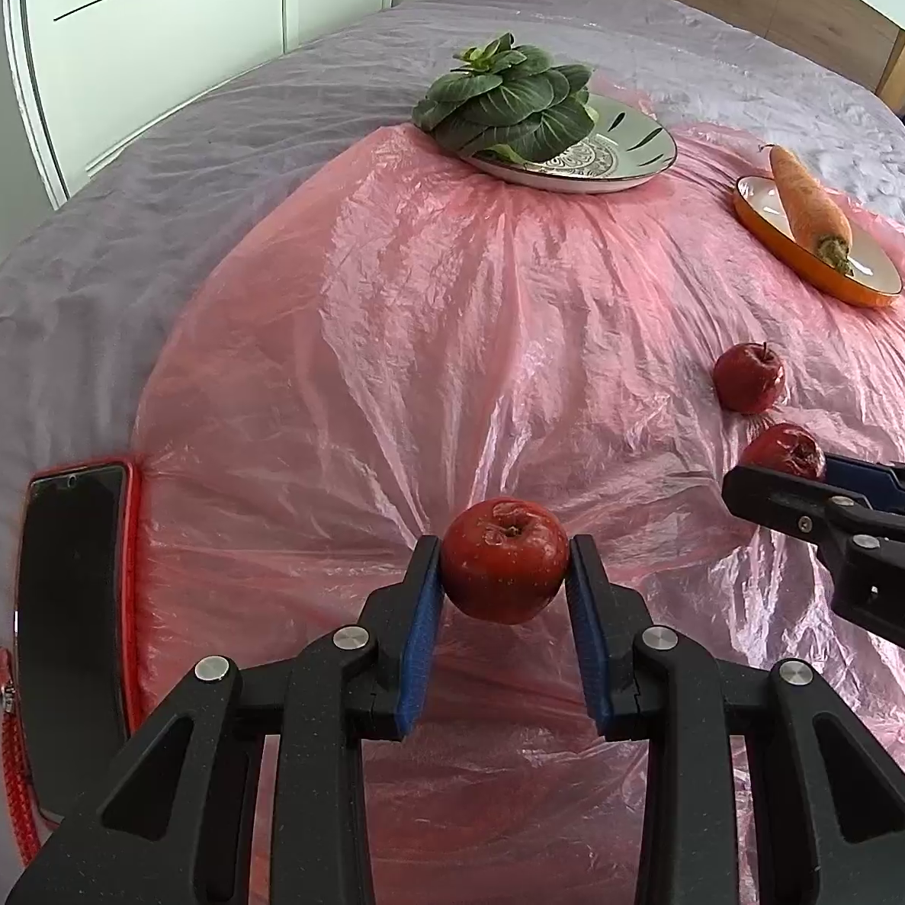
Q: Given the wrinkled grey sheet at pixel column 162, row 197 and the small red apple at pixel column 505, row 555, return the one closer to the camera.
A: the small red apple
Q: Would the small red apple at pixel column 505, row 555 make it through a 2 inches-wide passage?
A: yes
